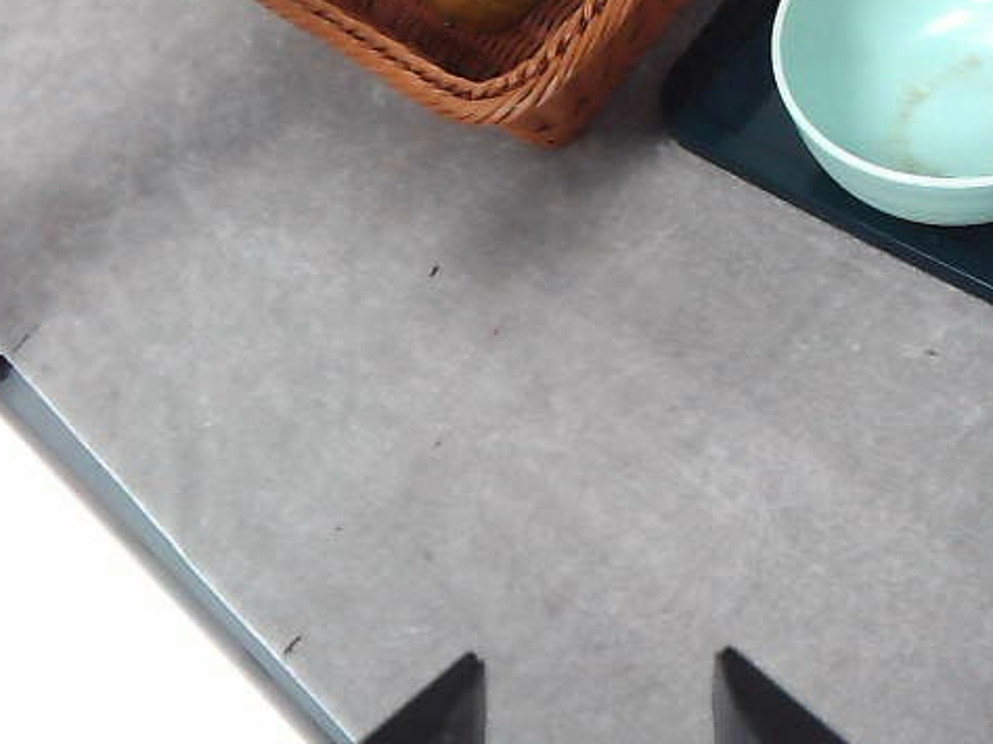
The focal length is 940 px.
Ignoring sideways offset, the bowl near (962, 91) is ahead of the fingertips along the tool axis by 26 cm.
Relative to where the jaws point in the wrist view, the bowl is 7 cm up.
The arm's lateral step to align the jaws with the bowl is 13 cm right.
